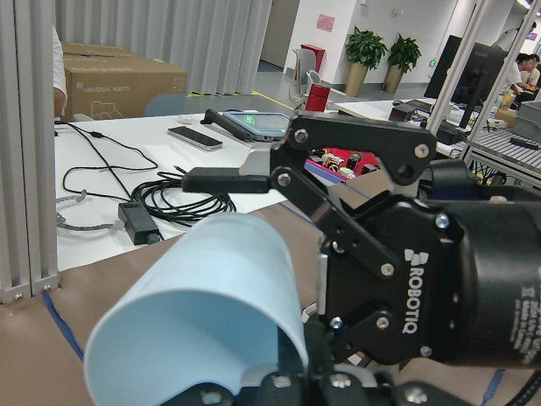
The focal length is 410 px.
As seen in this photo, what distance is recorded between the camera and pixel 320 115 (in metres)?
0.165

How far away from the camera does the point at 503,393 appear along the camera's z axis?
0.523 meters

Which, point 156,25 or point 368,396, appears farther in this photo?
point 156,25

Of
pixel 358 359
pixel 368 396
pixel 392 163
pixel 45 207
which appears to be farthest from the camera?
pixel 45 207

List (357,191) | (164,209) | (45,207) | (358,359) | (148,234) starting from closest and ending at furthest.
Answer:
(358,359) < (45,207) < (148,234) < (164,209) < (357,191)

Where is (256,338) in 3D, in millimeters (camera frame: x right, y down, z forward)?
(-6, 61, 184)

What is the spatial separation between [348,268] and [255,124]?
128.3 cm

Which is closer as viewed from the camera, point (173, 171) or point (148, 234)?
point (148, 234)

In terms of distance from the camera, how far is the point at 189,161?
110.9cm

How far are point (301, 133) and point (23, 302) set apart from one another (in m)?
0.452

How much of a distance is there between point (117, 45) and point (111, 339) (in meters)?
3.835

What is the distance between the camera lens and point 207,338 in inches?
6.88

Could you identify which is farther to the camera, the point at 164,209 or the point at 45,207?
the point at 164,209

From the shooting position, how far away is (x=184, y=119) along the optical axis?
1371 mm

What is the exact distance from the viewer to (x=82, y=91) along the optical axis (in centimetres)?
259.2

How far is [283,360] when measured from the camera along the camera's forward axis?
0.129m

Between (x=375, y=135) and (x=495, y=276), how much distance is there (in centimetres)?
7.0

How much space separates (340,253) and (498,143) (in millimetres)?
1964

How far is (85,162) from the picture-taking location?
3.203ft

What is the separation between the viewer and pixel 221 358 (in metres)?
0.173

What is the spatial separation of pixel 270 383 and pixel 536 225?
12.4 cm

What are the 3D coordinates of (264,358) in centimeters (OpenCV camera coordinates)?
(-0.2, 6.8, 17.8)

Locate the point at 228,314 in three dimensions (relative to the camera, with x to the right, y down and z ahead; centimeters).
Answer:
(-1.9, 5.1, 18.7)
